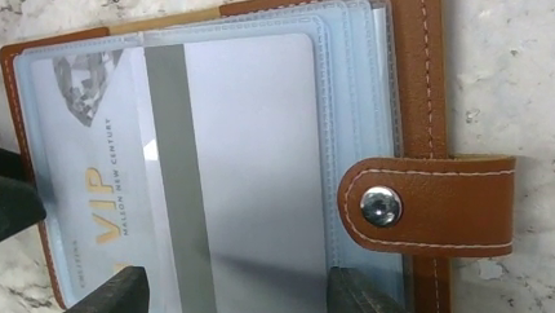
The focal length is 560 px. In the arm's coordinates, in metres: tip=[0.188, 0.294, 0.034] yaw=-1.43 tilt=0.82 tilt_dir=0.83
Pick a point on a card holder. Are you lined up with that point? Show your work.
Card holder: pixel (456, 190)
Where the gripper would land if lowered straight down: (269, 262)
Offset right in the image ≈ 0.052 m
Offset up in the image ≈ 0.030 m
Image right, in the arm's axes = (cos(yaw), sin(yaw)) = (cos(-1.43), sin(-1.43)) = (0.140, -0.990)
Image up, in the arm's axes = (-sin(yaw), cos(yaw)) = (0.990, 0.140)
Move = offset right × image right + offset up × image up = 0.052 × (0.140, -0.990) + 0.030 × (0.990, 0.140) = (0.037, -0.047) m
New position = tip + move = (0.188, 0.294) + (0.037, -0.047) = (0.225, 0.247) m
Length of the move = √(0.037² + (-0.047)²) = 0.060 m
Lined up (within 0.02 m)? 0.060 ≥ 0.02, so no
